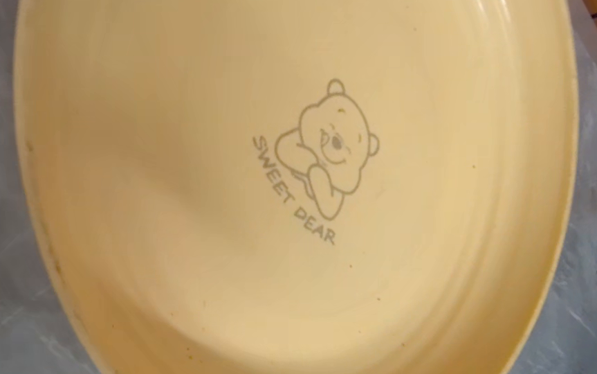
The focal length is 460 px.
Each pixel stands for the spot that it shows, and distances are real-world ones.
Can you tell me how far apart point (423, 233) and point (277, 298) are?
0.069 metres

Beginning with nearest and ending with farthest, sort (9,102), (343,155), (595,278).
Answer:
1. (9,102)
2. (343,155)
3. (595,278)

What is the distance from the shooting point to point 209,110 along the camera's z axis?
142 millimetres

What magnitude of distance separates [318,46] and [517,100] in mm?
82

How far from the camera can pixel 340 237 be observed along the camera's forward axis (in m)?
0.170

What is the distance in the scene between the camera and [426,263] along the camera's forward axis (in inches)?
7.56

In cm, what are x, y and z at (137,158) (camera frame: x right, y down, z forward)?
(-4.6, -0.7, 12.8)

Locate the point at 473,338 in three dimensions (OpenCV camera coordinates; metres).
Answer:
(0.064, 0.054, 0.184)

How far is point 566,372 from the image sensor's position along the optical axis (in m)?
0.262

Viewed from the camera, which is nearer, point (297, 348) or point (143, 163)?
point (143, 163)

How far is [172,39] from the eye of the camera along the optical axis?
0.136 meters

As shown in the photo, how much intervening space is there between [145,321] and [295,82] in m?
0.086

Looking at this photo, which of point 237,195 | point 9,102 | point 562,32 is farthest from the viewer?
point 562,32

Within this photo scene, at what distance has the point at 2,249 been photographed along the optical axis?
4.29 inches

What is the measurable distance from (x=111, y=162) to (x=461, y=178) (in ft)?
0.446

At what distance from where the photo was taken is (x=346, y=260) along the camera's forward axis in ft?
0.565

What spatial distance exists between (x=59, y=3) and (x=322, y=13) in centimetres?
8.6

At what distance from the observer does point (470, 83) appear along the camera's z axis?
19.8cm

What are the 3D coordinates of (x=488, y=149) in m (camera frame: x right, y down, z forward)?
(0.070, -0.011, 0.200)

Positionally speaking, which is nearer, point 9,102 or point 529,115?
point 9,102

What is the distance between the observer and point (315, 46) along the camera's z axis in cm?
16.6

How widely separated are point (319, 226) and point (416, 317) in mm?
55
